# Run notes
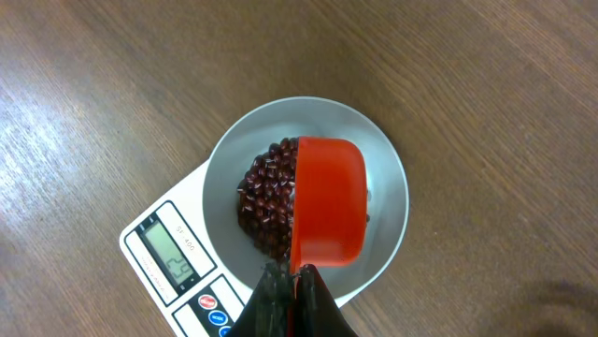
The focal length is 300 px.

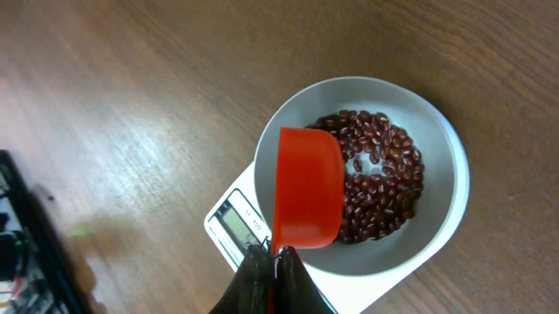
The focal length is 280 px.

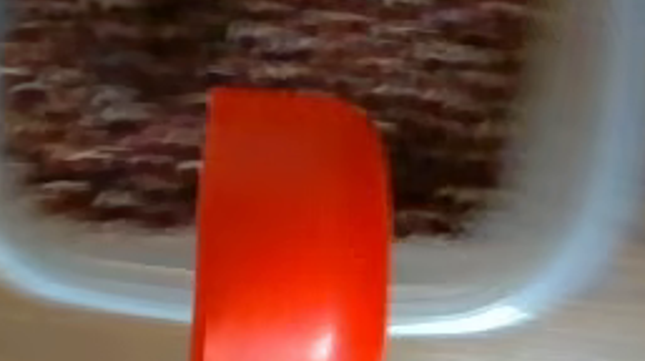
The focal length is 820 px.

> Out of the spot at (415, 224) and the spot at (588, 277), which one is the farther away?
The spot at (588, 277).
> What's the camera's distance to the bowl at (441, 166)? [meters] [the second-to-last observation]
0.166 m.
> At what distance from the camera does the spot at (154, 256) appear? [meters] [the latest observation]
0.215 m.
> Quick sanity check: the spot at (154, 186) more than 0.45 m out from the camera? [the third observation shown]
No.
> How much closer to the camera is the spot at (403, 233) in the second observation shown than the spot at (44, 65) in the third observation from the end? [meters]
0.111 m.
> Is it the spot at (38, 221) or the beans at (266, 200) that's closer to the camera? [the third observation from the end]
The beans at (266, 200).
